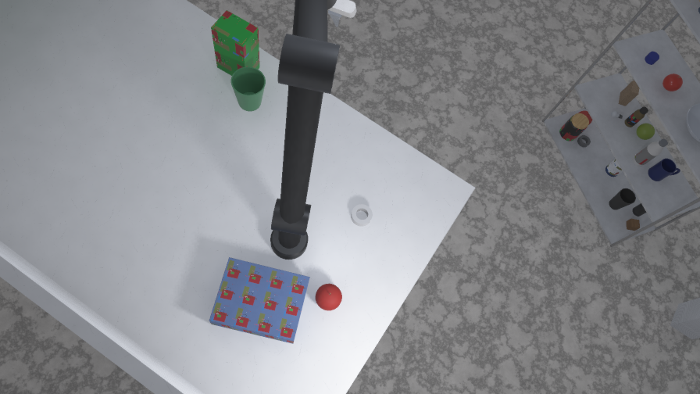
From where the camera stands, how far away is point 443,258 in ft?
7.786

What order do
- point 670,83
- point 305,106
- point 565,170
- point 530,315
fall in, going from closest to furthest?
point 305,106 → point 670,83 → point 530,315 → point 565,170

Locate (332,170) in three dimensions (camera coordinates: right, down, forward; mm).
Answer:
(-47, -73, 1482)

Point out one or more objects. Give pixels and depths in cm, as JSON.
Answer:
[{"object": "cup", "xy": [248, 85], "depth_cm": 151.3}, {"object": "box", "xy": [259, 300], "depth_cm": 127.4}]

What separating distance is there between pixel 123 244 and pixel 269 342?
0.427m

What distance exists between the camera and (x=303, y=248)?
1.354 m

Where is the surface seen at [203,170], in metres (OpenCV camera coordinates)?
(-0.381, -0.068, 1.434)

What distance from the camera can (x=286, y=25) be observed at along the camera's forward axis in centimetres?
273.2

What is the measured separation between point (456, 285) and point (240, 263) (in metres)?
1.274

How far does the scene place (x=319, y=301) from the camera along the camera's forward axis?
1296 mm

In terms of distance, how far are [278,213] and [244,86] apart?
0.489 meters

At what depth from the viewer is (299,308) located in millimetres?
1279

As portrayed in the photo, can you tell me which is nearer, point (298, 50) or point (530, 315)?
point (298, 50)

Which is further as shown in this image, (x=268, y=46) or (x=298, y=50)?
(x=268, y=46)

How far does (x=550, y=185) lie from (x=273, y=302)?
174.0 centimetres

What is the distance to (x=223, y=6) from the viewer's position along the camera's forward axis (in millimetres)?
2726

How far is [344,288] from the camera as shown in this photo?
4.474ft

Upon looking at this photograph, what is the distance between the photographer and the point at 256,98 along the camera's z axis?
145.5 centimetres
